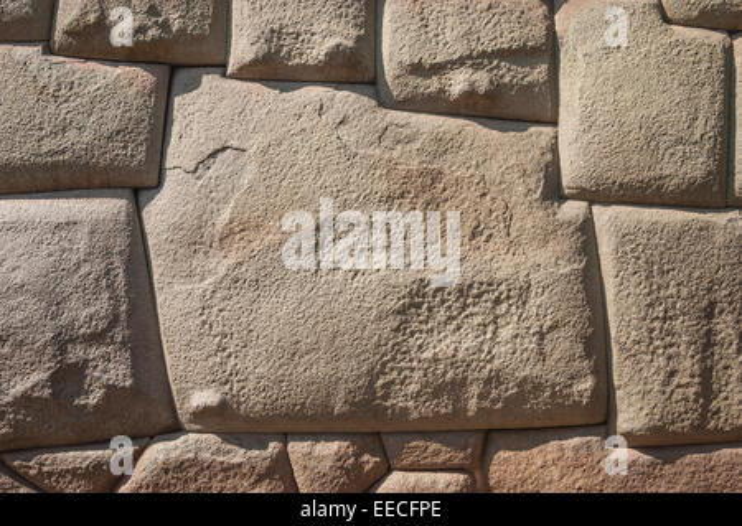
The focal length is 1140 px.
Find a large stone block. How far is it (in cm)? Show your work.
Position in the image: (368, 314)
Endpoints: (140, 201), (602, 337)
Size in the image = √((602 - 140)² + (337 - 201)²) = 482 px
Physical size ≈ 121.0 cm
Depth = focal length × physical size / size in the image = 1140 × 121.0 / 482 = 286.2 cm
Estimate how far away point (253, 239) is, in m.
2.883
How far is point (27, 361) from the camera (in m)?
2.879
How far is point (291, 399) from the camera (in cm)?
286.5
